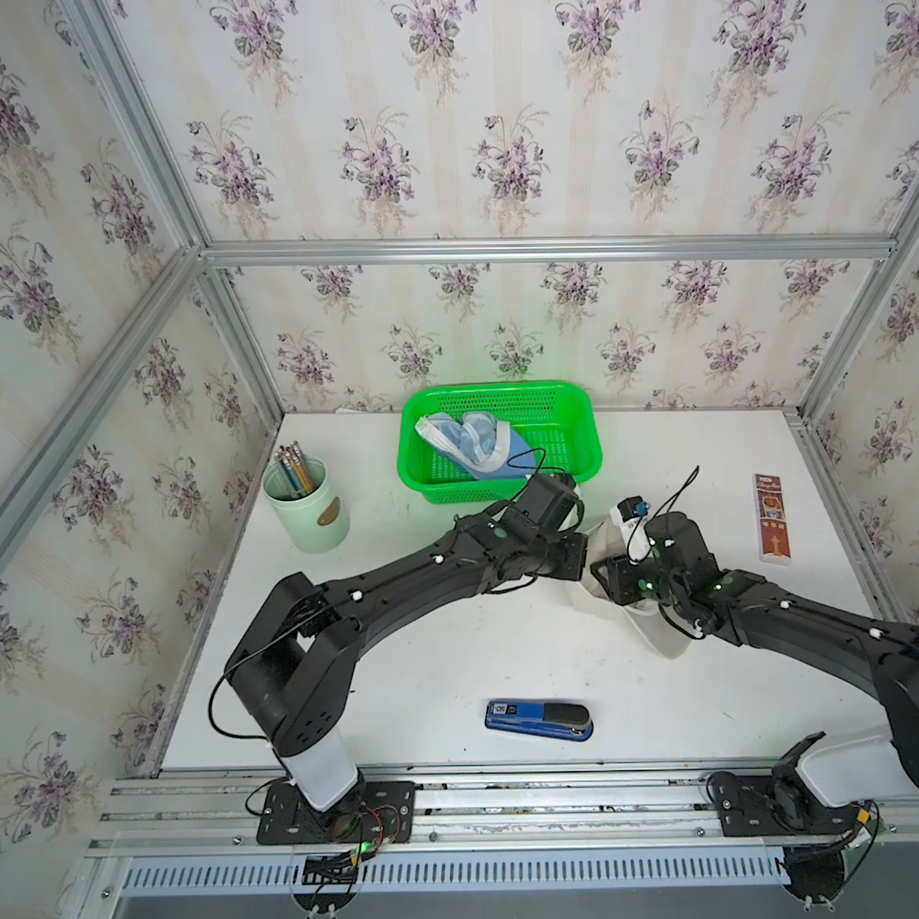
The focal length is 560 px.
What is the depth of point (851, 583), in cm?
97.1
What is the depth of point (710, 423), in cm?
123.4
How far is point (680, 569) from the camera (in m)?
0.694
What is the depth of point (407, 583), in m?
0.523
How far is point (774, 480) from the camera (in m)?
1.096
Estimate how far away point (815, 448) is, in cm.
122.5
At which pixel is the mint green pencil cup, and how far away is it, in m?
(316, 521), 0.938 m
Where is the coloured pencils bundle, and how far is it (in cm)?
(296, 473), 92.3 cm
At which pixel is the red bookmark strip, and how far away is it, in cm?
(773, 531), 102.2 cm
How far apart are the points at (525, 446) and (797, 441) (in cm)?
58.7
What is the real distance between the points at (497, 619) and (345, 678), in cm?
49.2
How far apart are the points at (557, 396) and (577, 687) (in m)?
0.567
